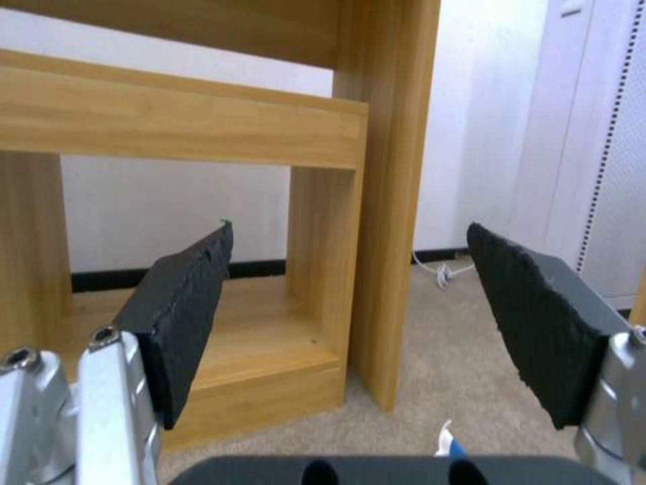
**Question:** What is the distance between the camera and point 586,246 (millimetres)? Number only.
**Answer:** 1046

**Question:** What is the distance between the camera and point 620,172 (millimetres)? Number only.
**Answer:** 1028

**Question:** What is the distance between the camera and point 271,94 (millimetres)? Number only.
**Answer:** 528

